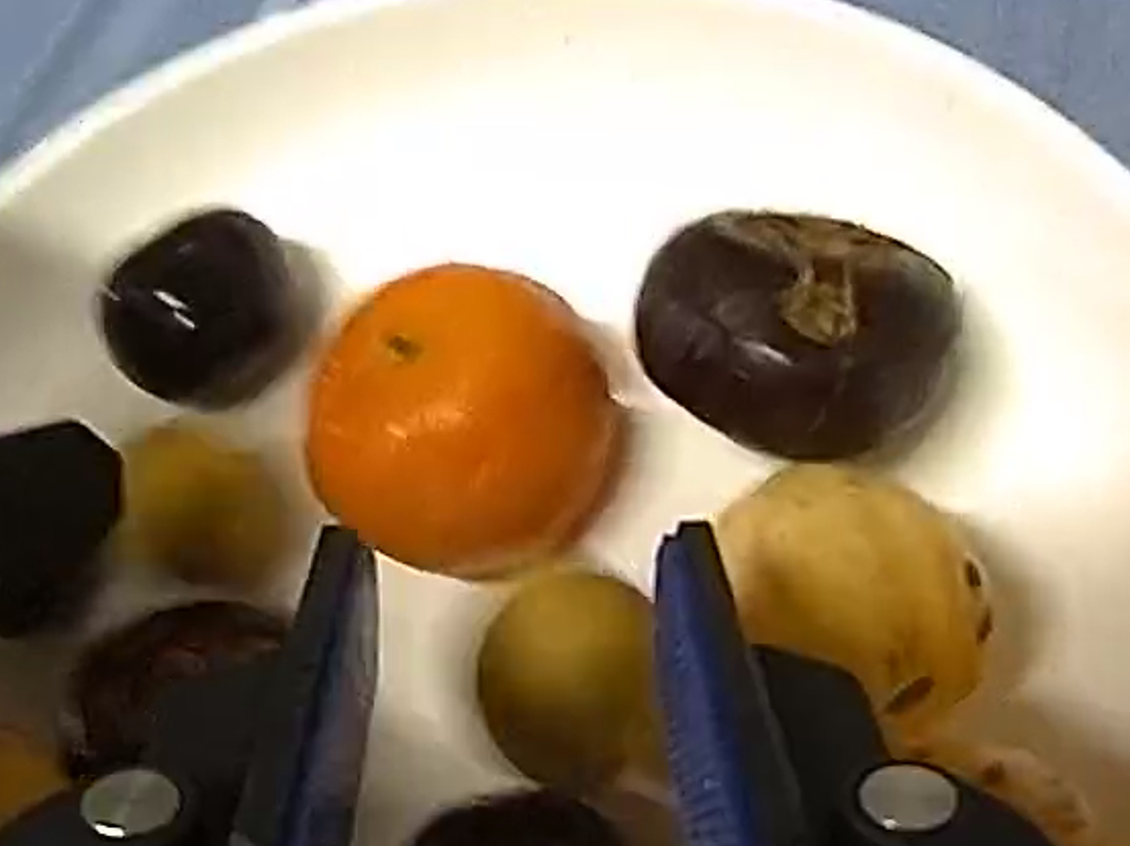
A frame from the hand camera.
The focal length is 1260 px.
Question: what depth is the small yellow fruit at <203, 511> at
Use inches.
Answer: Depth: 7.5 inches.

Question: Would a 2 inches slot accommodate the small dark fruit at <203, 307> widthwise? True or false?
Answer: true

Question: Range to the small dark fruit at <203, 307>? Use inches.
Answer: Estimated at 8.0 inches.

